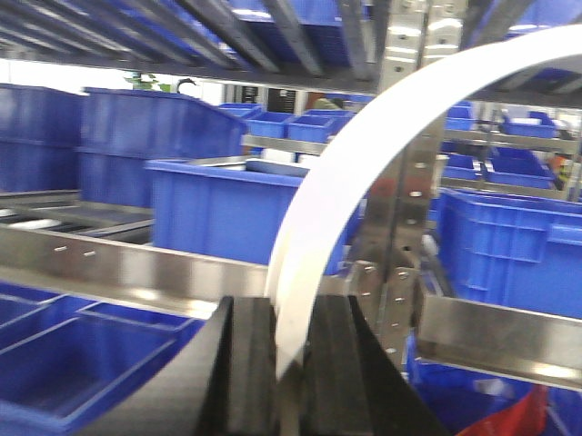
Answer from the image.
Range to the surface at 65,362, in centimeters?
151.2 cm

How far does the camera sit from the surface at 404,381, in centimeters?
8.1 cm

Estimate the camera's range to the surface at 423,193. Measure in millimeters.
681 mm

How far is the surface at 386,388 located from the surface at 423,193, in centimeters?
63.3 cm

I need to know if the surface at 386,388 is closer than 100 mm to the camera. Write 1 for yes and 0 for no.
1

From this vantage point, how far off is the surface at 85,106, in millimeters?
1144 mm

